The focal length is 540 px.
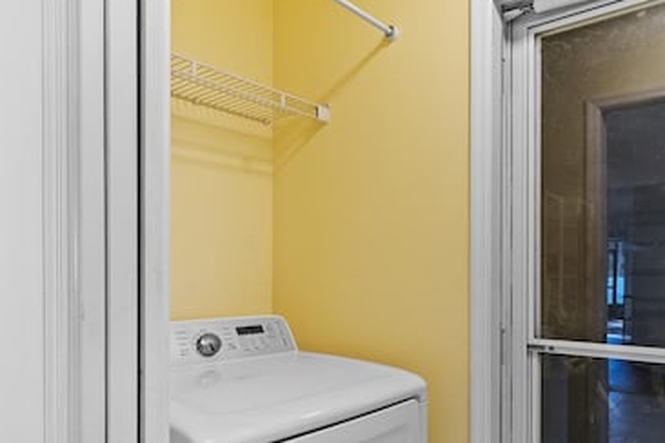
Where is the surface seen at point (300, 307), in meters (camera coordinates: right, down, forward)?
(-0.11, 0.33, 2.09)

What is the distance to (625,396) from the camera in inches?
52.6

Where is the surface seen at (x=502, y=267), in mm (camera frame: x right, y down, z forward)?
(523, 141, 1584)

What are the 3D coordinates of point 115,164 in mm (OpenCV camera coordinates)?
(-281, -72, 799)

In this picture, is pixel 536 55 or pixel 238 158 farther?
pixel 238 158

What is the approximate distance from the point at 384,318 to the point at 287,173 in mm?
723

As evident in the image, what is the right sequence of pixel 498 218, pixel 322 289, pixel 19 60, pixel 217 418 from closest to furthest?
pixel 19 60
pixel 217 418
pixel 498 218
pixel 322 289

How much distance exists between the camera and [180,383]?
1.50m

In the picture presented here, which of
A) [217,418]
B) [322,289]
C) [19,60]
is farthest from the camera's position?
[322,289]

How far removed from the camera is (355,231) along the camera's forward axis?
1921 mm

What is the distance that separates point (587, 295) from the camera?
1.43m

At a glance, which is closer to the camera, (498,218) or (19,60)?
(19,60)

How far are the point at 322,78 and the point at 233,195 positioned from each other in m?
0.54

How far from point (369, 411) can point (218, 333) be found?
2.23 feet

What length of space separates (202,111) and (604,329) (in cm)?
153

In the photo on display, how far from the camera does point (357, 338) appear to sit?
1.88 meters

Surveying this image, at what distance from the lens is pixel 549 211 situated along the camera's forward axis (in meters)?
1.54

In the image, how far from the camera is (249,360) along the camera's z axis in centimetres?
183

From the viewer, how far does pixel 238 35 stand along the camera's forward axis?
2192mm

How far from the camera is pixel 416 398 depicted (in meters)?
1.48

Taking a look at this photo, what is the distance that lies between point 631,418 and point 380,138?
3.85 ft

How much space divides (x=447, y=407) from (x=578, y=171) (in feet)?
2.68

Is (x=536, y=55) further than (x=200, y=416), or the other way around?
(x=536, y=55)
